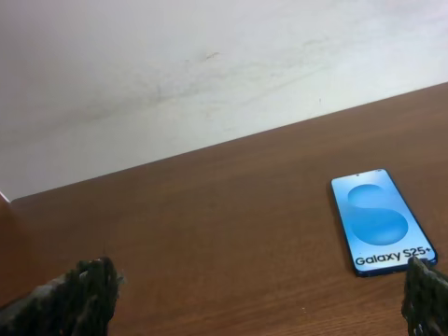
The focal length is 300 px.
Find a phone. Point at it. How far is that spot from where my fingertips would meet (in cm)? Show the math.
Where the fingertips would meet: pixel (263, 276), depth: about 9.5 cm
Phone: pixel (387, 239), depth: about 30.2 cm
Forward = object depth - fingertip depth = 30.2 - 9.5 = 20.7 cm
Right of the fingertips: about 12.2 cm
Down from the fingertips: about 3.7 cm
Distance = sqrt(forward^2 + right^2 + down^2) = sqrt(20.7^2 + 12.2^2 + 3.7^2) = 24.3 cm
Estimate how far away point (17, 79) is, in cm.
54.8
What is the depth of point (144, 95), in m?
0.58
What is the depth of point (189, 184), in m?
0.52
